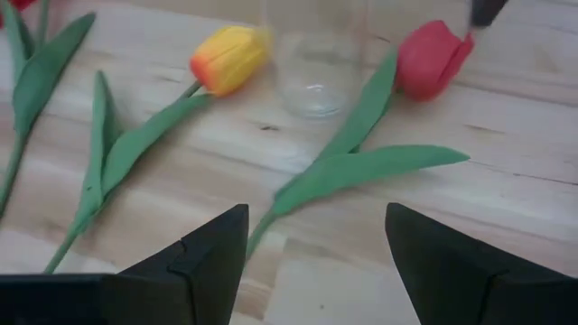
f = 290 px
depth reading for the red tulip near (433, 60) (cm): 14.3
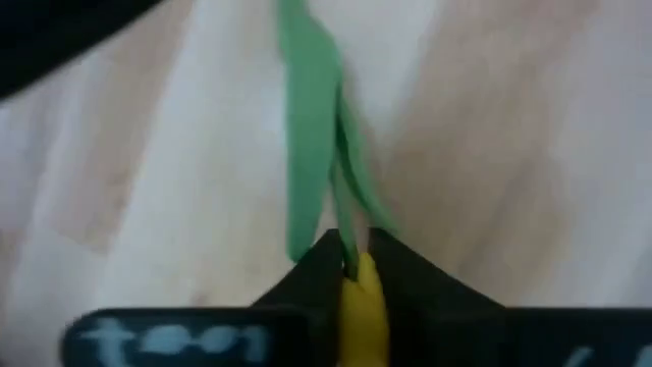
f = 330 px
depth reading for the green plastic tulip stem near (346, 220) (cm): 11.5
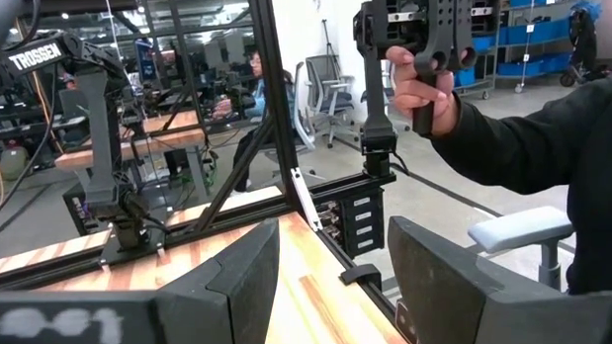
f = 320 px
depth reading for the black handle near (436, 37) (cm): 31.6
